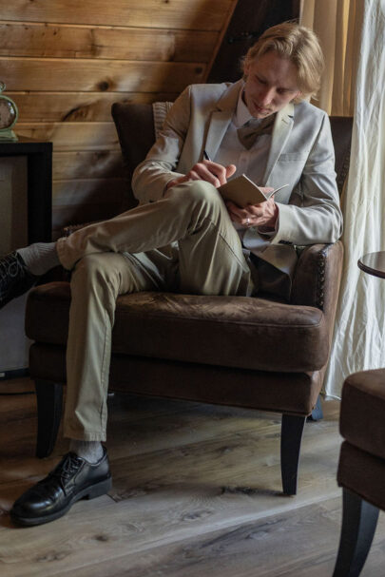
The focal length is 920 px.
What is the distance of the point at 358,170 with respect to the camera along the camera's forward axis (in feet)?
9.25

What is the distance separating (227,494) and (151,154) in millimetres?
985

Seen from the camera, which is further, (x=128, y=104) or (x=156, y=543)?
(x=128, y=104)

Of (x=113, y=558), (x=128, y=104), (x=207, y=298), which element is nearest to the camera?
(x=113, y=558)

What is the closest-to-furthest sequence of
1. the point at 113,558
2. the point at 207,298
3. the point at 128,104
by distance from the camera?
the point at 113,558
the point at 207,298
the point at 128,104

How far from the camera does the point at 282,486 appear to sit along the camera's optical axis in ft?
7.57

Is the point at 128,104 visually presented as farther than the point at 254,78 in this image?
Yes

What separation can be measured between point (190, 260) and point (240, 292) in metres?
0.17

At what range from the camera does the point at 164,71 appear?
332 centimetres

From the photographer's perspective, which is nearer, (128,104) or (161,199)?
(161,199)

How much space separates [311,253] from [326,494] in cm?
60

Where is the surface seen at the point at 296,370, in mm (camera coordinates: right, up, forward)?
(245, -193, 2201)

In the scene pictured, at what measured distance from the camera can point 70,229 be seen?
8.89ft

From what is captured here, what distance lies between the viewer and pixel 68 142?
3.26 m

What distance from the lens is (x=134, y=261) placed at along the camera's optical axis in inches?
92.9

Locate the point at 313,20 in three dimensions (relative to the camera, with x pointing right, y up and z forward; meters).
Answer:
(0.39, 0.88, 2.99)

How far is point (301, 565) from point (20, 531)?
62cm

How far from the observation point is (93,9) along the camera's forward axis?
2977 mm

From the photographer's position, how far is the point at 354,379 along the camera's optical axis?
5.73ft

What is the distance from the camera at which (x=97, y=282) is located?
220 centimetres

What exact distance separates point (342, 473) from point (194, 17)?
6.41ft

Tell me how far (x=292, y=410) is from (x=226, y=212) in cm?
51

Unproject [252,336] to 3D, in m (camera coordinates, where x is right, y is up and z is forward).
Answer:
(0.14, -0.11, 2.20)
